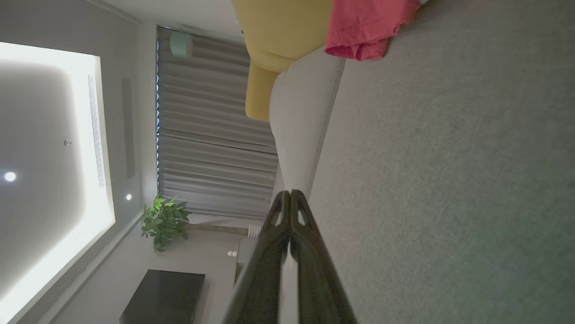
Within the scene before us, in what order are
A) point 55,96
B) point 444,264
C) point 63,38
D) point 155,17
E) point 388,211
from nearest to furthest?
point 444,264, point 388,211, point 63,38, point 55,96, point 155,17

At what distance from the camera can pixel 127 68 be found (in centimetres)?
285.9

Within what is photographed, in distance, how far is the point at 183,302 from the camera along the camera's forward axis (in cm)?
239.6

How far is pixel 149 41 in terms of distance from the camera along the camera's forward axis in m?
2.943

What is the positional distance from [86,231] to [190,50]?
2.629 m

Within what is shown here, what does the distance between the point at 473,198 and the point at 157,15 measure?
3241 mm

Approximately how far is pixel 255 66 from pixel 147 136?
84.03 inches

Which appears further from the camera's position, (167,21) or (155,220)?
(155,220)

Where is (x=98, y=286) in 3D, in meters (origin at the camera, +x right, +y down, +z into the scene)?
(-2.159, 1.219, 2.430)

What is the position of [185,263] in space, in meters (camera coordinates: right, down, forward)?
(-1.400, 1.132, 2.990)

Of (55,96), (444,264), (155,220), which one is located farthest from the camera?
(155,220)

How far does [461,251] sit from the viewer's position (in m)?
0.123

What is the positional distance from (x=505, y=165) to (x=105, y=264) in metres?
3.703

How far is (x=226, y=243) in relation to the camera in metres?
3.480

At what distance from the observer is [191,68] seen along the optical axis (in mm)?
3179

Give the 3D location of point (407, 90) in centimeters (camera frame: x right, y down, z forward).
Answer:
(9.9, -7.4, 18.2)

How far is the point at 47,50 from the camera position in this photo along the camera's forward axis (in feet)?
5.685

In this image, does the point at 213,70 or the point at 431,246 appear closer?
the point at 431,246

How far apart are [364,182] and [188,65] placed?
3.698 m

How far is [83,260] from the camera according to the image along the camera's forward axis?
102.43 inches

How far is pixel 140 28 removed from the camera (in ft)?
9.407

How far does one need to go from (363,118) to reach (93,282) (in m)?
3.448

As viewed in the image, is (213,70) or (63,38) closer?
(63,38)
